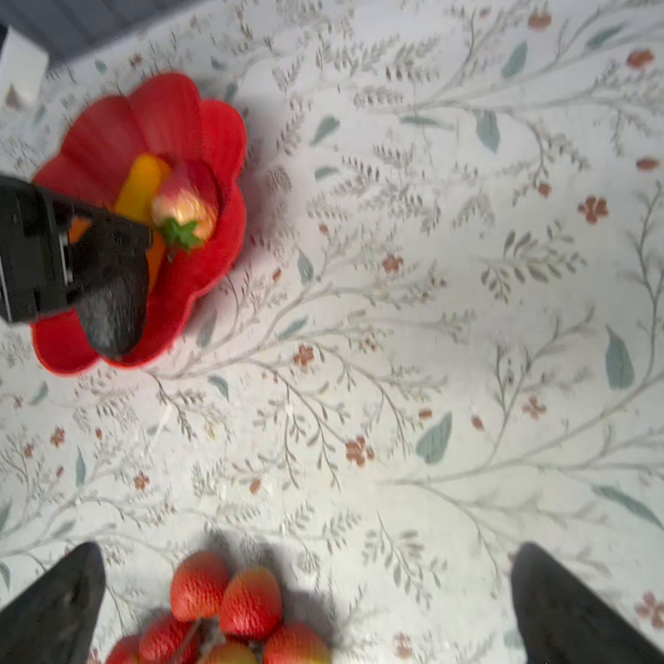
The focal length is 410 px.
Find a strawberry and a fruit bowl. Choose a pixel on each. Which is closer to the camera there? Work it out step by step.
Strawberry: pixel (250, 607), depth ≈ 24.4 cm
Fruit bowl: pixel (164, 121), depth ≈ 37.3 cm
Compare the depths: 24.4 < 37.3
Closer to the camera: strawberry
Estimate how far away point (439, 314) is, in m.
0.283
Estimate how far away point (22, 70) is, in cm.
20.8
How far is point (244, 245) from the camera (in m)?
0.355
